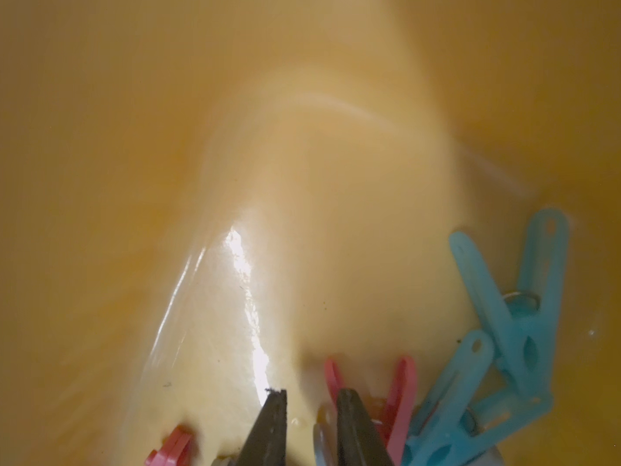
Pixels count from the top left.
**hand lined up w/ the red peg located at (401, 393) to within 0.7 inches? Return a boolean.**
False

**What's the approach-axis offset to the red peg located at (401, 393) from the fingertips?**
0.3 inches

